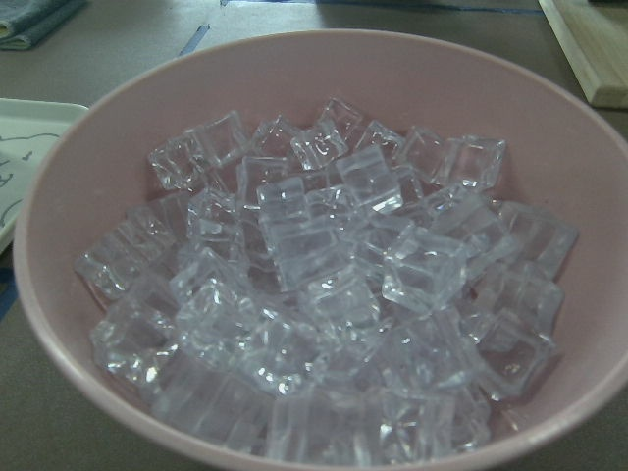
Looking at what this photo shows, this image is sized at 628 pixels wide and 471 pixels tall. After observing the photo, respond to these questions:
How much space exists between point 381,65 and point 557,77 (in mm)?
240

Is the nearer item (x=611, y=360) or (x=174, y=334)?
(x=611, y=360)

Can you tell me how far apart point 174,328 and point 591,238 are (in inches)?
5.77

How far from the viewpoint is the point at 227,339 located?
13.0 cm

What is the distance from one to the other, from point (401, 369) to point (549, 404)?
0.040 m

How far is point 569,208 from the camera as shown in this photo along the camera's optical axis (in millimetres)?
178

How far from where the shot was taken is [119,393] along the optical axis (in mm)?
107

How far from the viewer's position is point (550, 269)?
17.3cm

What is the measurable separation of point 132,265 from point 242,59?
0.377 feet

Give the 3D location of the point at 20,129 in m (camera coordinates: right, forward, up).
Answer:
(-0.216, 0.334, 0.080)

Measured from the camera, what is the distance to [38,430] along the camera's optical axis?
18.7 centimetres

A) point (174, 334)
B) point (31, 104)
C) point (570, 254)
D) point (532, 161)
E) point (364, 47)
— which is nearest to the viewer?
point (174, 334)

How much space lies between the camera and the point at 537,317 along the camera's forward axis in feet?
0.535

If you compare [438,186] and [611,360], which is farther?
[438,186]

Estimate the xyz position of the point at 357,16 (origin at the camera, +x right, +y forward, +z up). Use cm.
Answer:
(4.4, 47.0, 22.9)

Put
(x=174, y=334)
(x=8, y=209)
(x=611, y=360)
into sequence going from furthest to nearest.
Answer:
(x=8, y=209) > (x=174, y=334) > (x=611, y=360)

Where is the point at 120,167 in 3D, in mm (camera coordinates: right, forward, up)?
(-78, 183, 28)

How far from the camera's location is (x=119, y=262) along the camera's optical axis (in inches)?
6.07

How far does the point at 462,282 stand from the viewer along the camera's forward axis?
16.5 cm

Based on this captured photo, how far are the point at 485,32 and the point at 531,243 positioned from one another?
0.337 meters

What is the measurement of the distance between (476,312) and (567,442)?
7.2cm

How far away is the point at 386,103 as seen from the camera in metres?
0.227

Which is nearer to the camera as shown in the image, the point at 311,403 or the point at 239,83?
the point at 311,403
